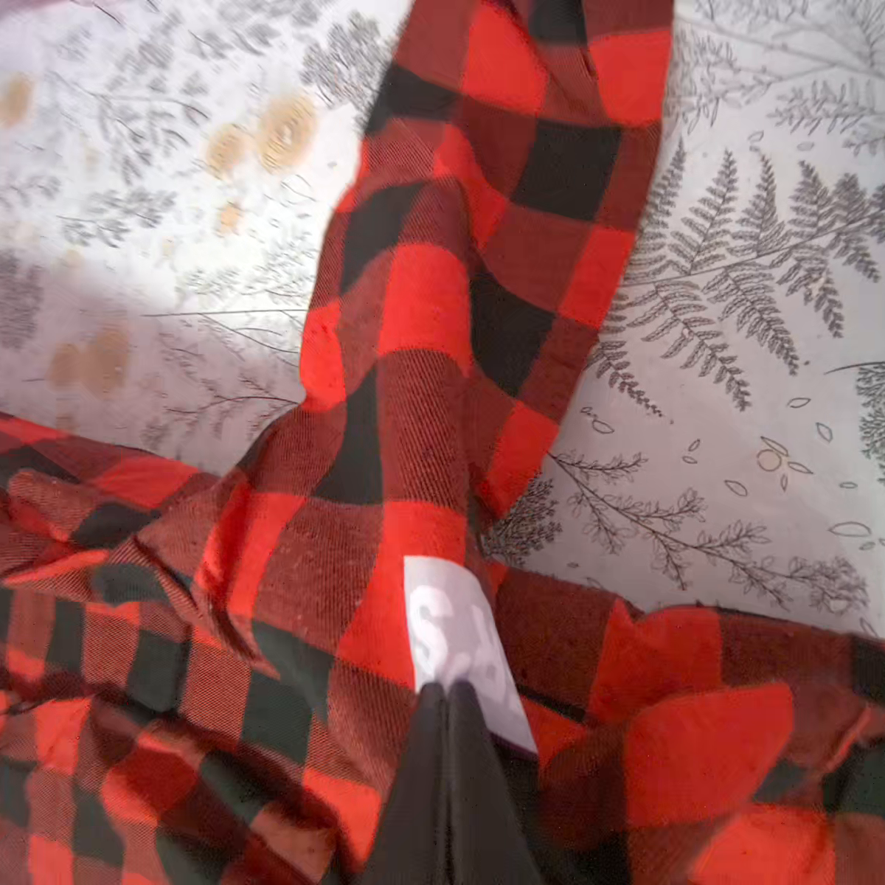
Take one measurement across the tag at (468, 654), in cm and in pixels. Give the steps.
Real size ≈ 1.7 cm
Edge pixels: (415, 673), (500, 644)
Size in the image = √((500 − 415)² + (673 − 644)²) = 90 px
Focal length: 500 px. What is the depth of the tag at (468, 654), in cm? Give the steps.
Distance from the camera = focal length × real size ÷ size in the image = 500 × 1.7 ÷ 90 = 9.4 cm
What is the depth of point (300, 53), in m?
0.273
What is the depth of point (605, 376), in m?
0.203
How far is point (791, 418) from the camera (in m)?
0.179
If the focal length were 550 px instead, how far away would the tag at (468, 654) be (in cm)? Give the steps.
Distance from the camera = focal length × real size ÷ size in the image = 550 × 1.7 ÷ 90 = 10.4 cm
